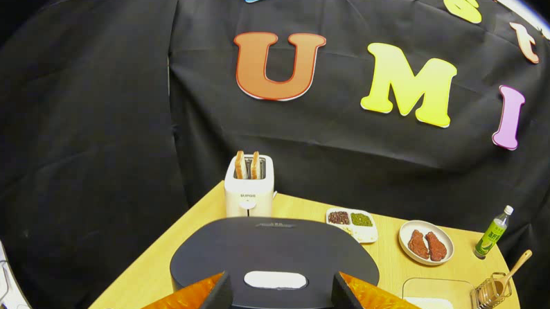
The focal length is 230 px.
Q1. Which is nearer in depth, the point at <224, 107> or the white toaster at <249, 186>? Answer in a sentence.
A1. The white toaster at <249, 186> is closer.

Q2. Order the point at <186, 306> and the point at <323, 82> by distance to the camera: which is closest? Answer in a sentence.
A2. The closer one is the point at <186, 306>.

Q3. Is the point at <190, 156> nearer to the camera than the point at <412, 210>, or the other way round? Tell me briefly.
A3. Looks like the point at <412, 210>.

Q4. Does the point at <368, 145> lie beyond 0.3 m of the camera? True or false?
A4. True.

